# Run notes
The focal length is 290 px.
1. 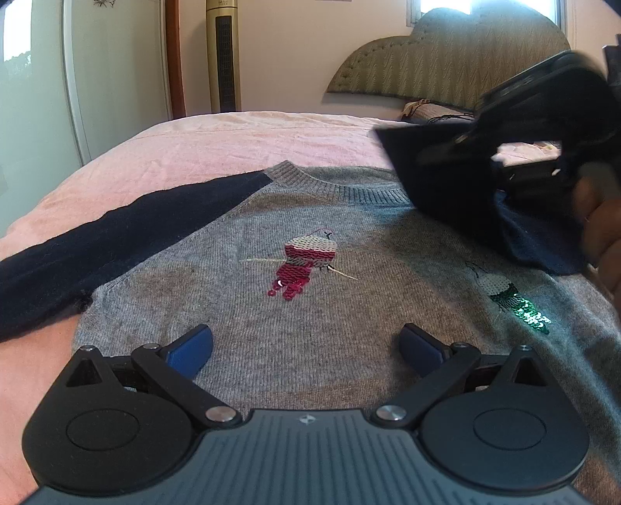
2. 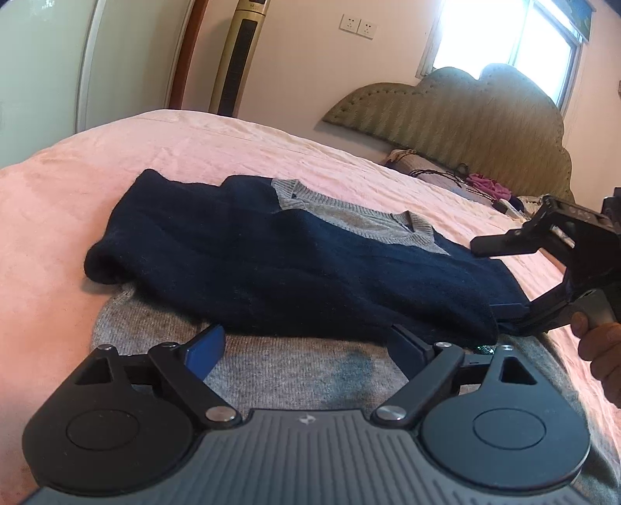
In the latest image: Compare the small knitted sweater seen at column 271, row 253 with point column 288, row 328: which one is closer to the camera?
Point column 288, row 328.
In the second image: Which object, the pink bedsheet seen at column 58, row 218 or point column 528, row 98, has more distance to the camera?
Point column 528, row 98.
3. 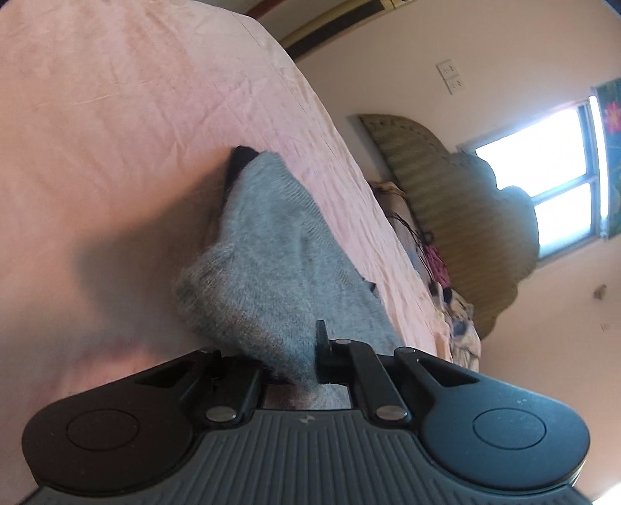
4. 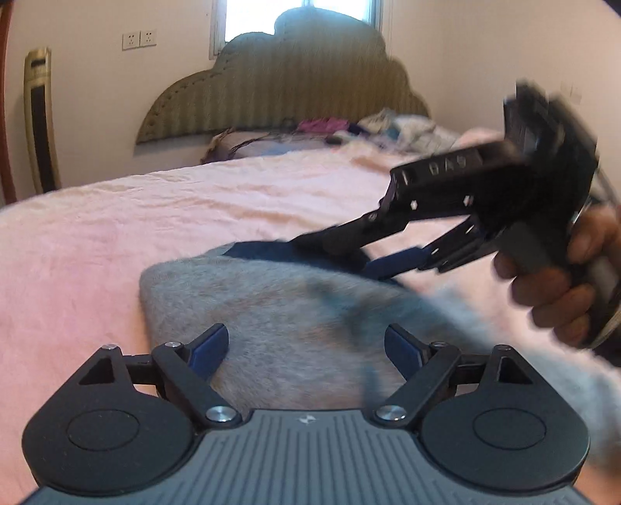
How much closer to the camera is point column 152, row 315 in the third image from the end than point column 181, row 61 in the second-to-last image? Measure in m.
0.095m.
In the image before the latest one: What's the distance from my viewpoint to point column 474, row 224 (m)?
Roughly 1.553m.
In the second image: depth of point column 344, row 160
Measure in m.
Roughly 0.580m.
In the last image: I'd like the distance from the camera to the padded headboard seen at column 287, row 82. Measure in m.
Roughly 1.392m.
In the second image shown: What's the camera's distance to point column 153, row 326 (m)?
Roughly 0.134m.
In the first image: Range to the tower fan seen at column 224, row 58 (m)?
Roughly 0.959m.
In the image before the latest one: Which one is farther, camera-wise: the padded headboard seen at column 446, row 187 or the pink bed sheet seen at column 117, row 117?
The padded headboard.
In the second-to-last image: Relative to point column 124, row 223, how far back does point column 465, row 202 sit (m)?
Roughly 1.339m.
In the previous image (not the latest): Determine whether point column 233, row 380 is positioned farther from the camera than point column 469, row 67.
No.
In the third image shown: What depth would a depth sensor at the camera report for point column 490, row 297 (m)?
Roughly 1.870m.
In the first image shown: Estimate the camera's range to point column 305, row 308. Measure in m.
Roughly 0.155m.
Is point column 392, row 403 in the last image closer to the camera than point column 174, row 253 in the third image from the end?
Yes.
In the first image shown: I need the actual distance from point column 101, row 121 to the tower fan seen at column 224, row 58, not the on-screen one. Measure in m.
Roughly 0.563m.
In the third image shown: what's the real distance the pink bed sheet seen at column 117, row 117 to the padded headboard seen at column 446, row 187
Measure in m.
Roughly 1.625m.
